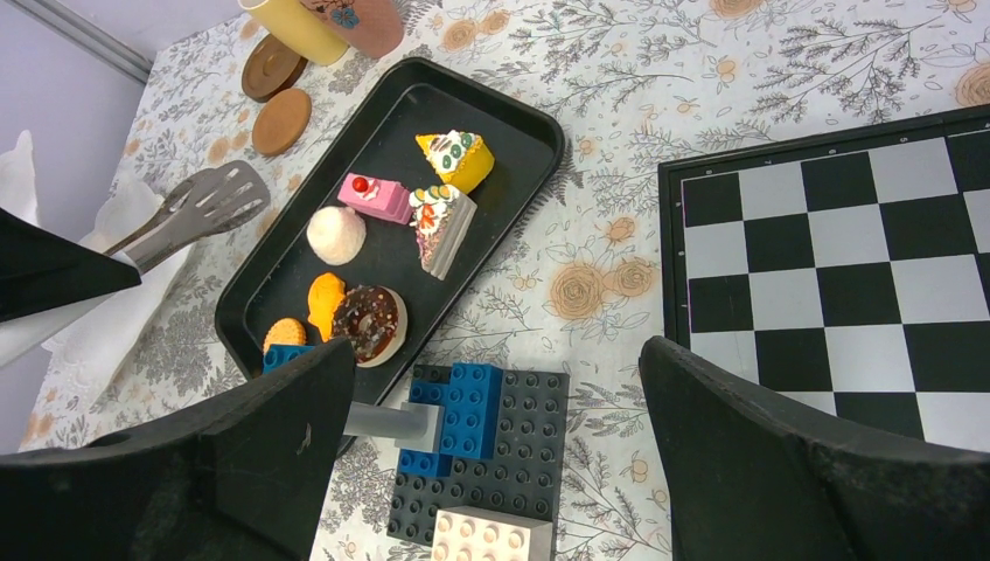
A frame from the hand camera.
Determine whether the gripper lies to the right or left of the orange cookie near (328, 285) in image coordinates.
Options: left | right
right
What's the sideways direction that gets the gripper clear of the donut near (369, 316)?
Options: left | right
right
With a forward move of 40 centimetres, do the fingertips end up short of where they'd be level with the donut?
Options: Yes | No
No
